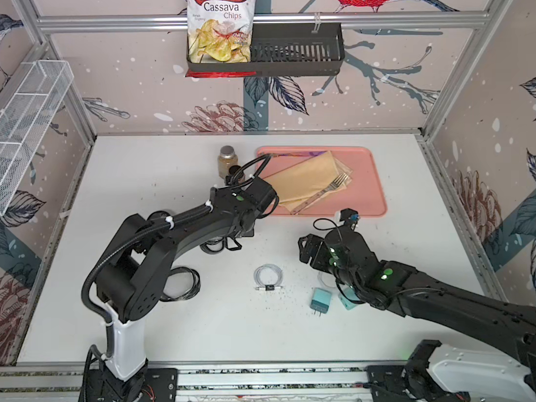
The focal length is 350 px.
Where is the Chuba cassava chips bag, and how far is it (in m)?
(220, 4), 0.839 m
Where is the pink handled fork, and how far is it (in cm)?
(343, 178), 107.6 cm
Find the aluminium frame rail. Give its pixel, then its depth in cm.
(47, 23), 93.1 cm
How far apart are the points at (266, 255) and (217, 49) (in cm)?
54.5
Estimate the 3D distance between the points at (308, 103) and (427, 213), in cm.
49.6
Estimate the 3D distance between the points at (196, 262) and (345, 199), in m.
0.475
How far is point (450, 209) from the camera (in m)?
1.055
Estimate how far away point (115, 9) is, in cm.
92.8
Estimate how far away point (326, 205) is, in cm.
105.6
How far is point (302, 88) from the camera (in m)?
1.160
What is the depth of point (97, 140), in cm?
123.3
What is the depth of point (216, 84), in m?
1.132
